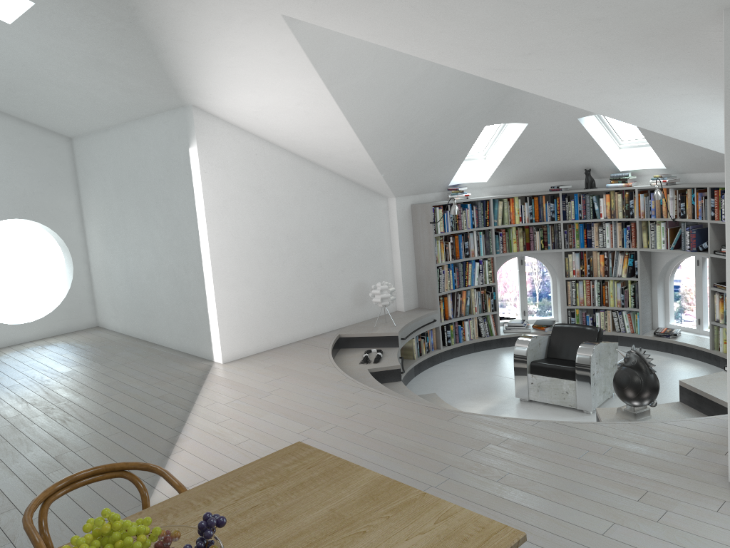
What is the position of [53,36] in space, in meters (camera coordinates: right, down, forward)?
(-2.57, -1.81, 5.22)

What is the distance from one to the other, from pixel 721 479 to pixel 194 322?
507cm

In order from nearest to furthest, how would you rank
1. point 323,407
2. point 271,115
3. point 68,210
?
point 323,407
point 271,115
point 68,210

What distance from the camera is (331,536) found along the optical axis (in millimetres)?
1788

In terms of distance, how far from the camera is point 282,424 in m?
4.73

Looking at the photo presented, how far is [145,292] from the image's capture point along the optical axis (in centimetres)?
759

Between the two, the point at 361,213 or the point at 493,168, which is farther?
the point at 493,168

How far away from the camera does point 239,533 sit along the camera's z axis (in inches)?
72.7

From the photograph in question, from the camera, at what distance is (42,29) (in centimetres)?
514

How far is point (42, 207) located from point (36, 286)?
6148 mm

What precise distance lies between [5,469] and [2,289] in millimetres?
8425

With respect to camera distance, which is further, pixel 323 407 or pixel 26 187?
pixel 26 187

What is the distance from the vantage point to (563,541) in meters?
3.00

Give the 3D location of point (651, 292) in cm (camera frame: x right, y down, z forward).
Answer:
(372, 49, 819)

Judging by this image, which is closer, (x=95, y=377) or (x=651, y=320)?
(x=95, y=377)

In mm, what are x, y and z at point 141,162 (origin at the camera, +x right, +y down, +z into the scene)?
(-2527, -1047, 7146)

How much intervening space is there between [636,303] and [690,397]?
3.38 m

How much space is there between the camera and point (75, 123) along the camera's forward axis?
7.79 metres

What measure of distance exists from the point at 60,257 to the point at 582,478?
14350 mm

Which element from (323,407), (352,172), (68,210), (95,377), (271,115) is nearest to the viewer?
(323,407)

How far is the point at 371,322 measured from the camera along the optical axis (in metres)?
7.71

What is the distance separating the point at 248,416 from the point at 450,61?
3.05 meters

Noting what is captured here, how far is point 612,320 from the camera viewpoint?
835cm
